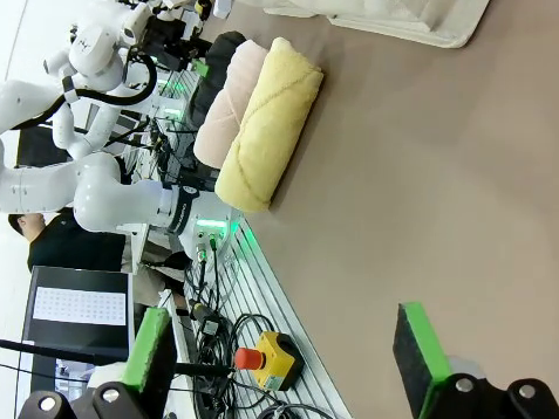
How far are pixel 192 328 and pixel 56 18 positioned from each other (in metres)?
4.306

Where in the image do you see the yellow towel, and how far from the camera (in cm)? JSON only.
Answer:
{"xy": [267, 122], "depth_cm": 52.2}

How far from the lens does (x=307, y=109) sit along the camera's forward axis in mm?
533

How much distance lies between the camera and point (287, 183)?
0.560 m

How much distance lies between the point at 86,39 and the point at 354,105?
0.615m

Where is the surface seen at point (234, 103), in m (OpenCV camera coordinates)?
(-0.071, -0.168, 0.663)

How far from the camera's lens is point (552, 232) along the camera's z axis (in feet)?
0.740

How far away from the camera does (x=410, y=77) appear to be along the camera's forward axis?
0.381 meters

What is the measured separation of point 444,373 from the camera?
99 millimetres

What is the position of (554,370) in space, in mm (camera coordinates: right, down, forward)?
(160, 94, 200)

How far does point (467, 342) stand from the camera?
264mm

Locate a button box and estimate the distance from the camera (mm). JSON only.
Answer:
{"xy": [267, 359], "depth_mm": 680}

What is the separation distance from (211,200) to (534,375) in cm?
95.9

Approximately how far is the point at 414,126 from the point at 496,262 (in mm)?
154

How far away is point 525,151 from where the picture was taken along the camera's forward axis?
255 mm

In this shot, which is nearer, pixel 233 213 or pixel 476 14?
pixel 476 14

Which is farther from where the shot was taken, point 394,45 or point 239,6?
point 239,6

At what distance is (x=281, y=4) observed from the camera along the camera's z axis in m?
0.599

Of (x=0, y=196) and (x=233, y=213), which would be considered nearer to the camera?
(x=0, y=196)
